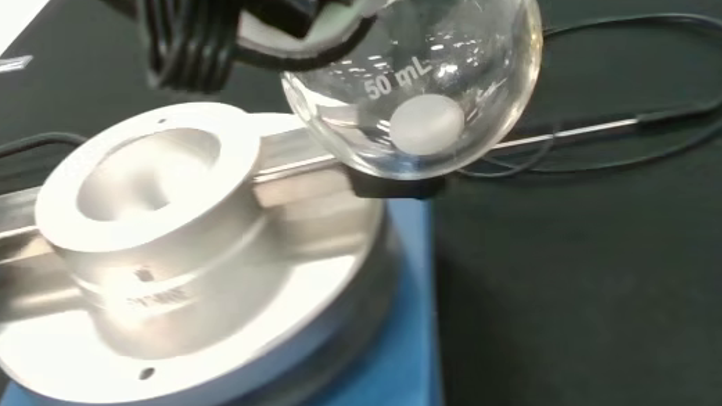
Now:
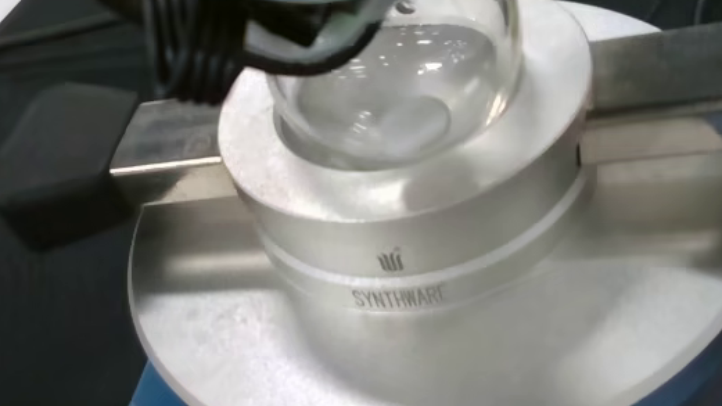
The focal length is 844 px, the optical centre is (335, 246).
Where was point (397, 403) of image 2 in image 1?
[150, 361]
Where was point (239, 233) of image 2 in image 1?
[59, 277]
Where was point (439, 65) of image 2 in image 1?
[169, 153]
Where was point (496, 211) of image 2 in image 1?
[205, 235]
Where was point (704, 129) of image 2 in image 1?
[323, 178]
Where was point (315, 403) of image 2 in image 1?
[102, 369]
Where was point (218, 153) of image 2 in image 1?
[35, 221]
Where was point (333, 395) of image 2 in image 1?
[113, 363]
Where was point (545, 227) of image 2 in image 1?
[243, 246]
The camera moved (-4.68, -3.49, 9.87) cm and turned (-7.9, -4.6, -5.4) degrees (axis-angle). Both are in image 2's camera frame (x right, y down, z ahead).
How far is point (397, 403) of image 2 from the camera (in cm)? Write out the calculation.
In image 1: (150, 361)
Lens distortion: small
Corrected for the turn = (150, 361) rotated by (7.9, 4.6, 5.4) degrees = (217, 229)
Shift in x = 217 - 397 = -180 px
Pixels from centre = 217 - 335 = -118 px
Depth = (focal length * move right - pixels from centre * move ahead) / shift = (844 * (-4.68) - (-118) * 9.87) / (-180) = (-3949.92 - (-1164.66)) / (-180) = -2785.26 / (-180) = 15.5 cm
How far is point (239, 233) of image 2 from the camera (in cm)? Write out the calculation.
In image 1: (59, 277)
Lens distortion: small
Corrected for the turn = (59, 277) rotated by (7.9, 4.6, 5.4) degrees = (135, 138)
Shift in x = 135 - 239 = -104 px
Pixels from centre = 135 - 335 = -200 px
Depth = (focal length * move right - pixels from centre * move ahead) / shift = (844 * (-4.68) - (-200) * 9.87) / (-104) = (-3949.92 - (-1974)) / (-104) = -1975.92 / (-104) = 19.0 cm
